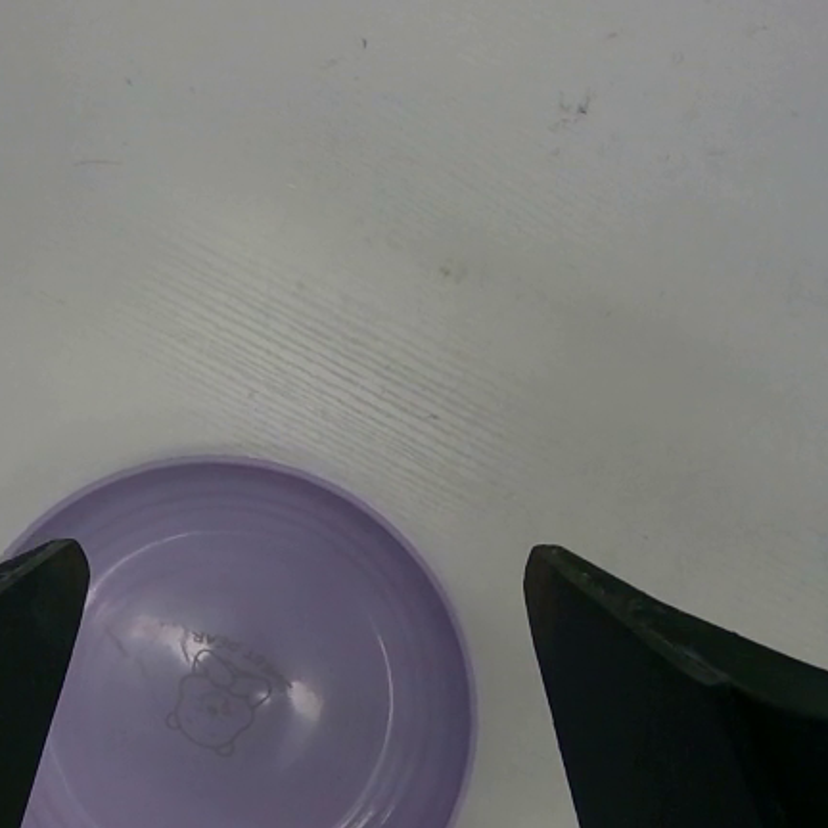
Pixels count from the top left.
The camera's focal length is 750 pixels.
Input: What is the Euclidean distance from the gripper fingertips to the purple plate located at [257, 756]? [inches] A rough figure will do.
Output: 7 in
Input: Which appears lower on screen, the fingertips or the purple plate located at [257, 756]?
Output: the purple plate located at [257, 756]
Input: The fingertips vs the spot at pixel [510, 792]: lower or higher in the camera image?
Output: higher
